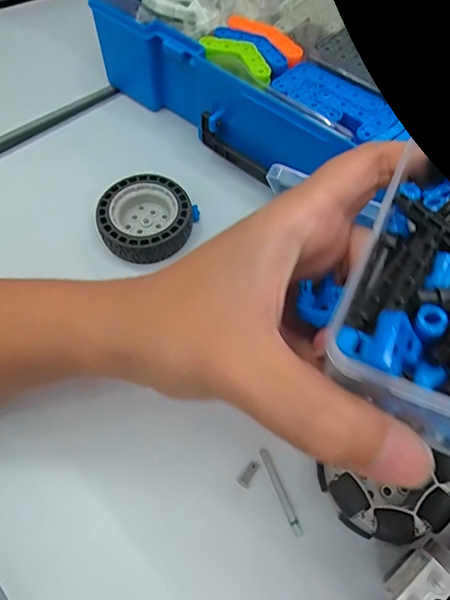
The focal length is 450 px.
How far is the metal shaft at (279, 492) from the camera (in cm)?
22.2
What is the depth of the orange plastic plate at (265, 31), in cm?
29.1
